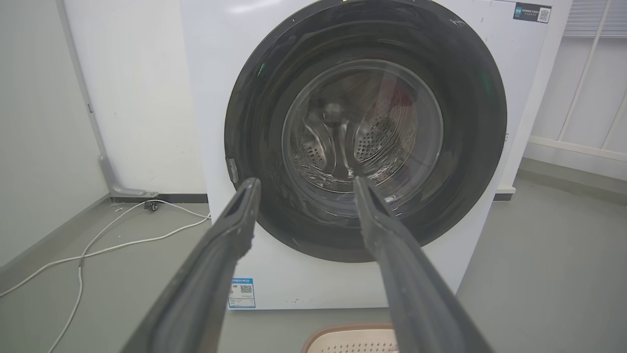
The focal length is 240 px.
From where the camera stands, is point (195, 170) or point (342, 189) closer?
point (342, 189)

Give the 3D distance separating point (496, 340) and the door at (365, 129). Report lengths in mm.
634 mm

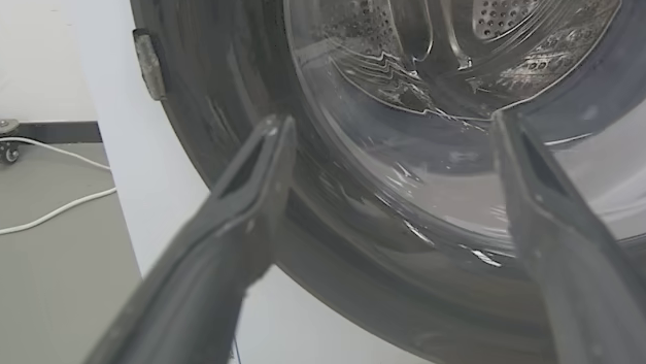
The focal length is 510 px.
Give the 3D distance separating point (11, 167) and point (143, 209). Report lengths in mm.
804 mm

